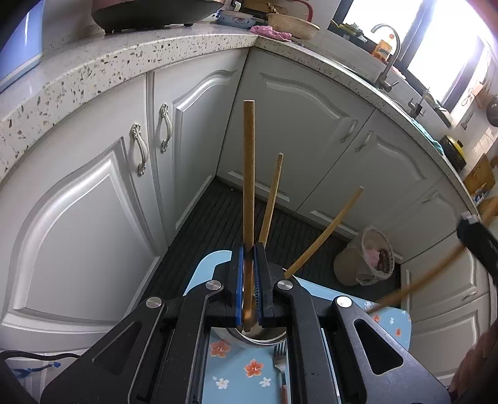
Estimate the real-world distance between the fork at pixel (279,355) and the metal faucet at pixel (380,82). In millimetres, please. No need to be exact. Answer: 1158 mm.
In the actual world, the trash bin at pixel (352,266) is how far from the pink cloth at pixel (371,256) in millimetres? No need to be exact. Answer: 138 mm.
